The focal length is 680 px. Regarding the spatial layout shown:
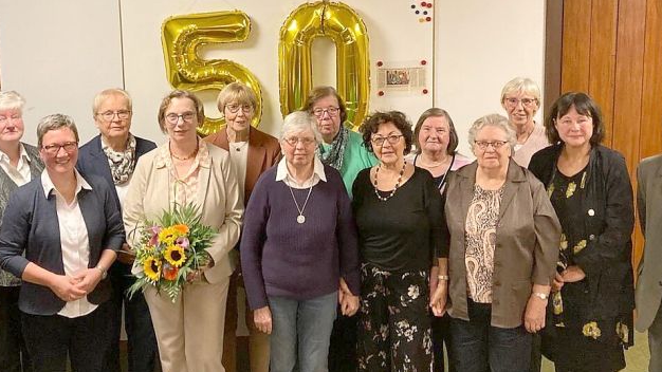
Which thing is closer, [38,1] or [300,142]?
[300,142]

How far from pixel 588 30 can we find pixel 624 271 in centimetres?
189

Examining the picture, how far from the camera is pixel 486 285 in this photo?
2796mm

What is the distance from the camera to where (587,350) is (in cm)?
288

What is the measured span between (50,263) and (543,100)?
116 inches

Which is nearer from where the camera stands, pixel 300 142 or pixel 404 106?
pixel 300 142

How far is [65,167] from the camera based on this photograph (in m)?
2.63

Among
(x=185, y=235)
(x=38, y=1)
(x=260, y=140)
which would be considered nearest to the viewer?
(x=185, y=235)

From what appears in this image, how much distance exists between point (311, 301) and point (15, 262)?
3.86 ft

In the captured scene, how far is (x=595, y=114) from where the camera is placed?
9.03 feet

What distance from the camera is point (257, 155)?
320 centimetres

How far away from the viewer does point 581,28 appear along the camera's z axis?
13.5ft

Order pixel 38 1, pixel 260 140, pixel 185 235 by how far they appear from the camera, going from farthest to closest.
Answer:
pixel 38 1 → pixel 260 140 → pixel 185 235

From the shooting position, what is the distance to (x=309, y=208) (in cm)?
275

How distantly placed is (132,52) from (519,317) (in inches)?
103

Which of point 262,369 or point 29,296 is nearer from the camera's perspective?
point 29,296

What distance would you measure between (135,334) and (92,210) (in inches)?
34.5

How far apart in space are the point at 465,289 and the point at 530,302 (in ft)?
0.85

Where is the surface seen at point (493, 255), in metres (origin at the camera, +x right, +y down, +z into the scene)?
(0.65, 0.28, 2.76)

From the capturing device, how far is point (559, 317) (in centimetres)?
288

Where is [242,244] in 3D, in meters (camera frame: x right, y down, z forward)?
(-0.37, 0.24, 2.81)

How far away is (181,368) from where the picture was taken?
2888 millimetres

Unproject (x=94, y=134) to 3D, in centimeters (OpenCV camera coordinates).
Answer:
(-142, -31, 402)
